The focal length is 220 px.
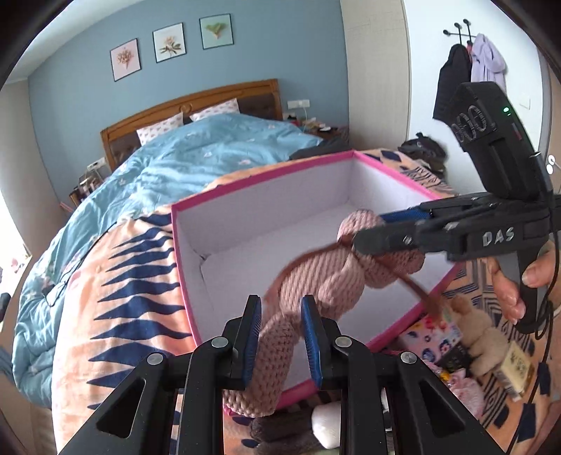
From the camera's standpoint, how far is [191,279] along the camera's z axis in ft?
0.639

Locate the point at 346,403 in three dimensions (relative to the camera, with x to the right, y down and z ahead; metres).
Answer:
(0.019, 0.047, 0.051)

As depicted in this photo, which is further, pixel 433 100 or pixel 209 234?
pixel 433 100

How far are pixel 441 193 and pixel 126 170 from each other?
1668mm

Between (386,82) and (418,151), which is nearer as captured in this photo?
(418,151)

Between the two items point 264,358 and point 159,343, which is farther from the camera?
point 159,343

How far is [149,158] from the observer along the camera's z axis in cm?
121.7

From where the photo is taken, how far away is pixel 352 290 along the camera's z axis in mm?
125

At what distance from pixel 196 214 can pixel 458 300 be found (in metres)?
0.358

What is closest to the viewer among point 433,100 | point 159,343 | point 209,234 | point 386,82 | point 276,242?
point 159,343

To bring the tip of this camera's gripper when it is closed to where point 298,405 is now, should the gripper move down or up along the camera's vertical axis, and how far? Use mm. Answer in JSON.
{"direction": "down", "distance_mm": 116}

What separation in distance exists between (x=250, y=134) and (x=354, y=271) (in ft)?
4.792

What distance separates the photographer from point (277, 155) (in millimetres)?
933

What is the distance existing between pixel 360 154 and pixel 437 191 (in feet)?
0.902

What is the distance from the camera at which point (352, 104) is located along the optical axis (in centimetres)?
191.4

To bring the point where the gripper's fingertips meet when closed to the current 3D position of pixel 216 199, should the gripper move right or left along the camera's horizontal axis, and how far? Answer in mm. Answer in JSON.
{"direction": "left", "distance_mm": 84}

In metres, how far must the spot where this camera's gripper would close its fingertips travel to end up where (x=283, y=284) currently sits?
0.013

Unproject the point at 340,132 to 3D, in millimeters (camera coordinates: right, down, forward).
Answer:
(640, -1253, 2067)

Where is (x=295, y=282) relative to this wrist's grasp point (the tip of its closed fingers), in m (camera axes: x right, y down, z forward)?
(0.008, -0.012, 0.005)

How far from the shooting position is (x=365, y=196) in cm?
33.7

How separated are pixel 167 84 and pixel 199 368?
2206mm

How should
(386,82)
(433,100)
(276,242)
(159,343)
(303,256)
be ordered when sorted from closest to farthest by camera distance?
1. (303,256)
2. (159,343)
3. (276,242)
4. (433,100)
5. (386,82)

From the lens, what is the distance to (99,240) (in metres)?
0.410

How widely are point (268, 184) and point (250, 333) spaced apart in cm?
23.5

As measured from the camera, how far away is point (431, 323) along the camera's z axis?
181 millimetres

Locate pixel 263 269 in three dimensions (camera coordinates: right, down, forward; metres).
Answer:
(-0.025, 0.030, 0.289)

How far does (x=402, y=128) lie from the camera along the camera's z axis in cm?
148.4
